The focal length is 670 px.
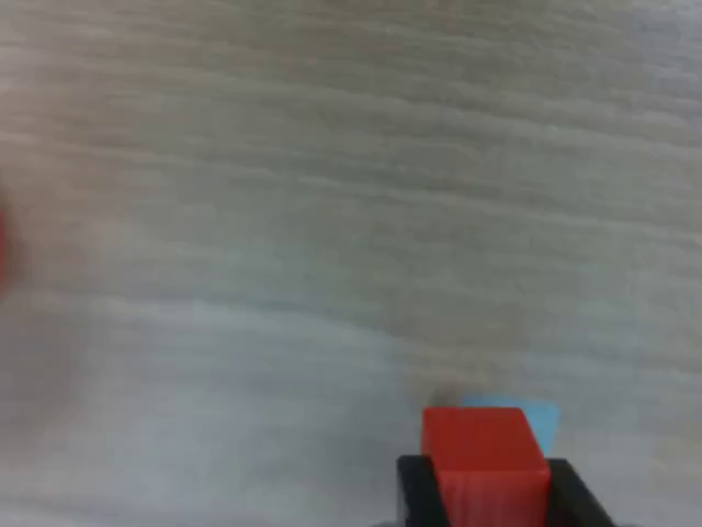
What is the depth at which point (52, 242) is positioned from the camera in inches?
6.90

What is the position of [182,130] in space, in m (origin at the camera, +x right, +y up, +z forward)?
(-0.040, 0.033, 0.162)

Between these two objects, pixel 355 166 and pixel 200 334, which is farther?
pixel 200 334

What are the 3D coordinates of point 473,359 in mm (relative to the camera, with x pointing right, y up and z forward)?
(34, -26, 185)

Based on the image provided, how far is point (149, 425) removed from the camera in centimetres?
19.8

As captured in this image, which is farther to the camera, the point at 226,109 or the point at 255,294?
the point at 255,294

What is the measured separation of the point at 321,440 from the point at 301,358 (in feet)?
0.094

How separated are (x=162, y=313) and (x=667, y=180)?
13.3 cm

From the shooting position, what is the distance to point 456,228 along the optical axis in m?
0.170

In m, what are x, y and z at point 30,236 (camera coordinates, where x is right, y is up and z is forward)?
(-0.082, 0.008, 0.175)

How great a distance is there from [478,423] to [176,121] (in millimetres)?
102

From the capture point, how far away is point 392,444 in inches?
7.79

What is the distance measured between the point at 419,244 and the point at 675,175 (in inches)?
2.47

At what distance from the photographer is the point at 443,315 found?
0.180 metres

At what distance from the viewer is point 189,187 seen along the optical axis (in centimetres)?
16.7

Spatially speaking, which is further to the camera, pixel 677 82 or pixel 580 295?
pixel 580 295

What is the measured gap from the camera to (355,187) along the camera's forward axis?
0.166 meters

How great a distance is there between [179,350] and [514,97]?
0.111 metres

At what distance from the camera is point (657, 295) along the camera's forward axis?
0.575 ft

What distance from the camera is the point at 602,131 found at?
6.24 inches

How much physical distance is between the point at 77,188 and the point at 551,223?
119 mm
